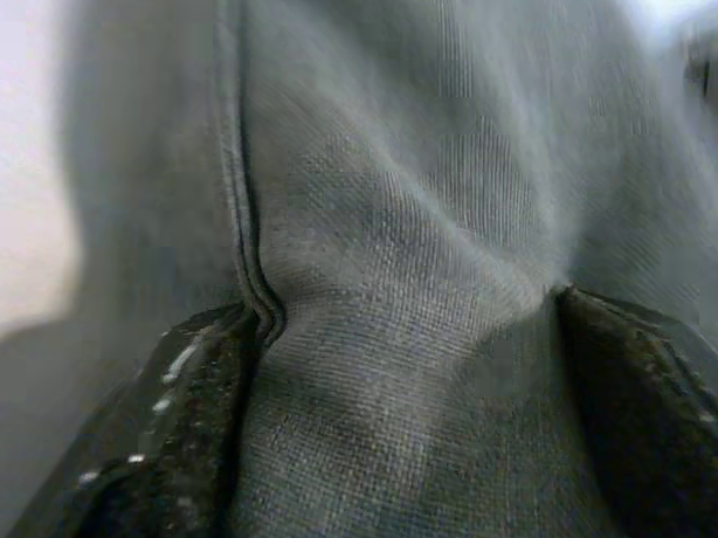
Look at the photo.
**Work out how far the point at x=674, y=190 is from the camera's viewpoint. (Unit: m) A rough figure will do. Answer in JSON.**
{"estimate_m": 0.11}

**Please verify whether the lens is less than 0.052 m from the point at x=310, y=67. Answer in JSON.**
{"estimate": false}

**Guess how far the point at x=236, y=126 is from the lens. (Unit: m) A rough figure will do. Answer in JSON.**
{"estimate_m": 0.09}

